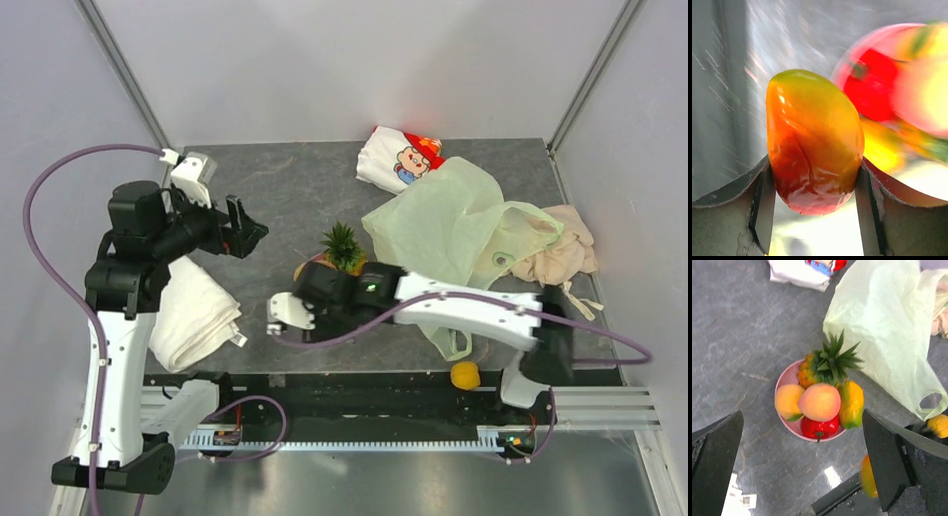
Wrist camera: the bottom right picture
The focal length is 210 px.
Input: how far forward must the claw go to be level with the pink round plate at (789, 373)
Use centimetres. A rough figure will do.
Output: I'd say 27 cm.
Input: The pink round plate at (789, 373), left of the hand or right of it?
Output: For the pink round plate at (789, 373), it's left.
